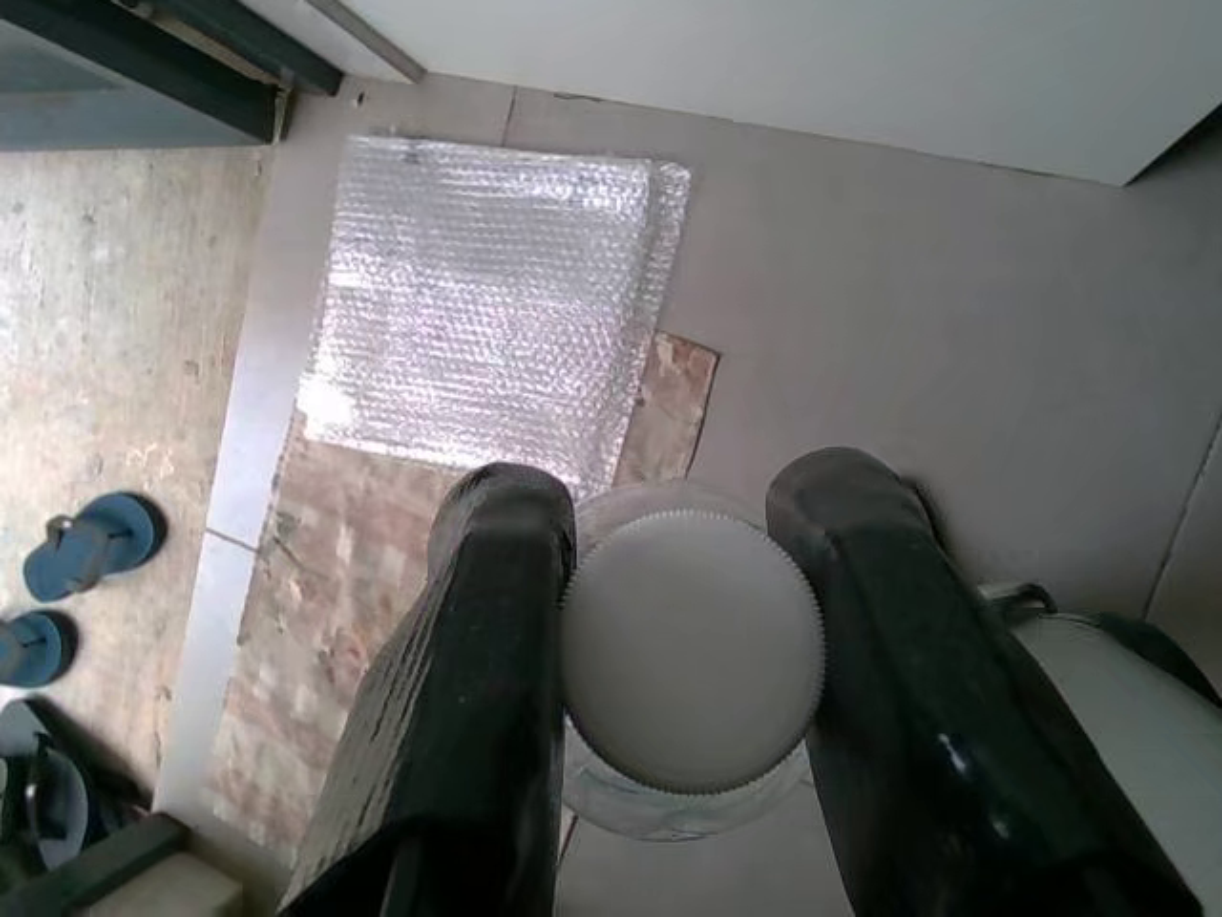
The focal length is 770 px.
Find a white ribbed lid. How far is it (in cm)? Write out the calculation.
Location: (690, 621)
Edge pixels: (692, 512), (692, 791)
Span in pixels = 791 − 512 = 279 px
Actual span ≈ 2.7 cm
Depth = focal length × actual span ÷ span in pixels = 770 × 2.7 ÷ 279 = 7.5 cm
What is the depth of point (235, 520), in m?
0.81
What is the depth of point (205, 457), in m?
0.85
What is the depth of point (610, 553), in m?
0.08
